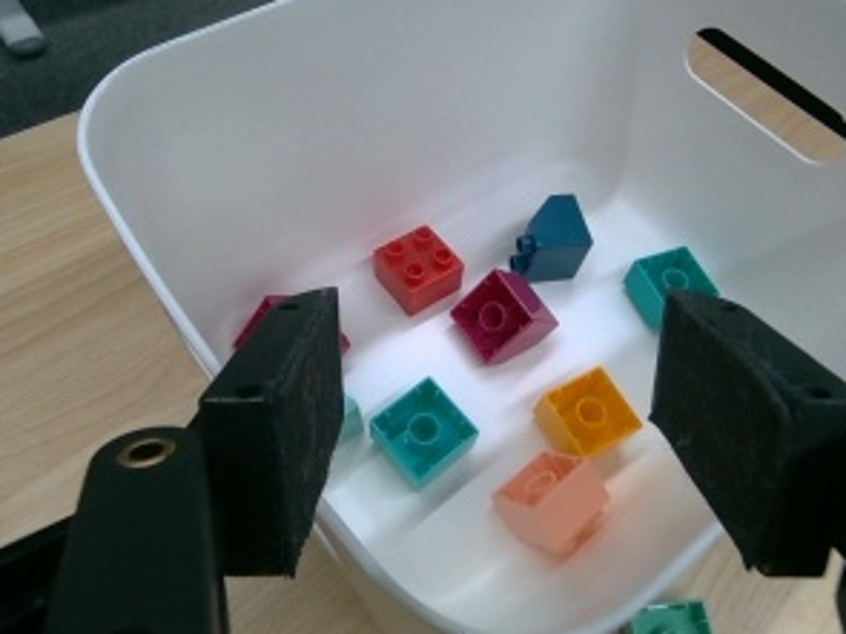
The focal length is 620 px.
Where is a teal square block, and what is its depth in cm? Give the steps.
Pixel: (663, 271)
Edges: (635, 301), (697, 265)
Span in the image = √((697 − 635)² + (301 − 265)²) = 72 px
Real span ≈ 3.6 cm
Distance from the camera = focal length × real span ÷ span in the image = 620 × 3.6 ÷ 72 = 31.0 cm
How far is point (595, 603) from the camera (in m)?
0.13
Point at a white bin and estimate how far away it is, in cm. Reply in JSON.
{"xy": [457, 87], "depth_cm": 27.0}
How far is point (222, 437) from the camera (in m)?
0.07
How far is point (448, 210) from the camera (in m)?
0.33
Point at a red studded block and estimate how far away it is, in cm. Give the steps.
Pixel: (420, 265)
Edges: (386, 286), (450, 249)
Span in the image = √((450 − 386)² + (286 − 249)²) = 74 px
Real span ≈ 3.5 cm
Distance from the camera = focal length × real span ÷ span in the image = 620 × 3.5 ÷ 74 = 29.3 cm
